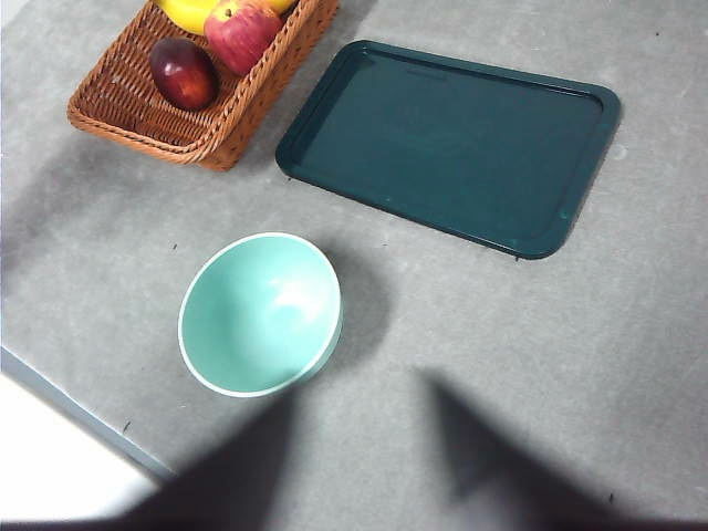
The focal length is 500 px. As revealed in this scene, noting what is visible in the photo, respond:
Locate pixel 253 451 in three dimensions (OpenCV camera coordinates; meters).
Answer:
(-0.019, 0.033, 0.088)

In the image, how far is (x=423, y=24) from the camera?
0.497 meters

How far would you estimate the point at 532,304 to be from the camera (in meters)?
0.356

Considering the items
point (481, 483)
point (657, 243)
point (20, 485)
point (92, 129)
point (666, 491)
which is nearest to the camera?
point (481, 483)

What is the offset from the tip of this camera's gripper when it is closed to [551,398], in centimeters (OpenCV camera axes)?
(12.2, 5.8, 20.4)

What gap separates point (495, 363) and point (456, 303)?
0.169ft

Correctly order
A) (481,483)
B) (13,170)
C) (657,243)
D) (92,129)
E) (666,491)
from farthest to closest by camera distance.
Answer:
(13,170), (92,129), (657,243), (666,491), (481,483)

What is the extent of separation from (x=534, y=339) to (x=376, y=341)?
0.369 feet

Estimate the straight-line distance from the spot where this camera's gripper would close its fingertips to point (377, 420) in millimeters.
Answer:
240

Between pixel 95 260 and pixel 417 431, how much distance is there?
0.343 m

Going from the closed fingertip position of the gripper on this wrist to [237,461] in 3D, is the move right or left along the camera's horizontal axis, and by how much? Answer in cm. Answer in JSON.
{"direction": "left", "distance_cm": 2.1}

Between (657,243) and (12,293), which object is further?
(12,293)

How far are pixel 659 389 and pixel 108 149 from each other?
1.802 ft

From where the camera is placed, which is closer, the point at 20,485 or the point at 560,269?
the point at 560,269

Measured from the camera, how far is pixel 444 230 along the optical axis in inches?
15.50

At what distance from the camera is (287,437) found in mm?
357

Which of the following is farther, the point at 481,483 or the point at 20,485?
the point at 20,485

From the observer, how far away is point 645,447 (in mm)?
302

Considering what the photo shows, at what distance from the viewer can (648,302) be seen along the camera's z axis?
1.105 feet

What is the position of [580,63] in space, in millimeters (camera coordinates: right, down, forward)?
(187, -173, 431)

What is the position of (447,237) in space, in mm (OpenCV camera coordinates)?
(67, -21, 395)

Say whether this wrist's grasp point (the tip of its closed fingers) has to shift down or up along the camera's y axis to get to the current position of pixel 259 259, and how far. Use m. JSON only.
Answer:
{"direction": "up", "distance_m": 0.033}

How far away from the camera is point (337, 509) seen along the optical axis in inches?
13.03

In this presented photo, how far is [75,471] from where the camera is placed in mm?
392

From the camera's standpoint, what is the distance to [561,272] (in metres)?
0.360

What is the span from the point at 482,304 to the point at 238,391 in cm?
18.2

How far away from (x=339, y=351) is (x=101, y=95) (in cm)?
36.3
